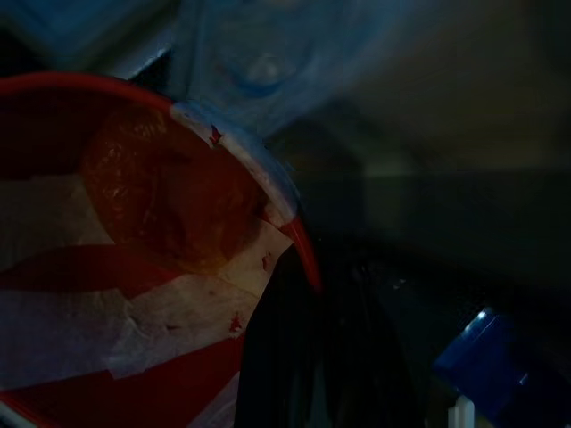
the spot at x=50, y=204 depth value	12.5 cm.
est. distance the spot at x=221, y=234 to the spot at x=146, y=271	3.8 cm.
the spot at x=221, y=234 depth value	13.0 cm.
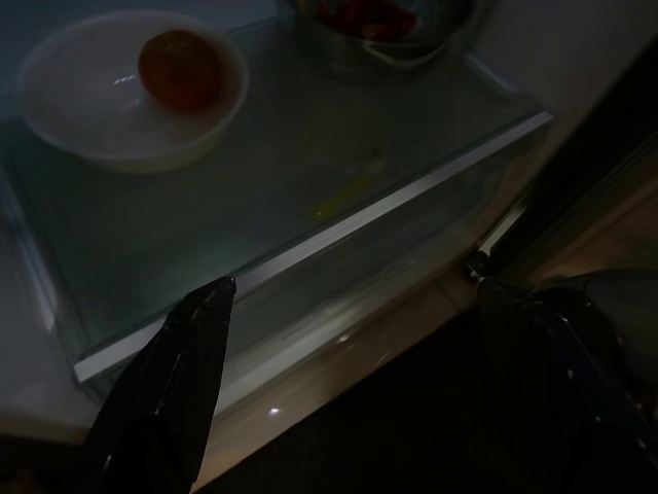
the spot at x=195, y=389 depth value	7.6 cm.
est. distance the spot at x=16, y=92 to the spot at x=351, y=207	22.8 cm.
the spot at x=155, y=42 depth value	29.1 cm.
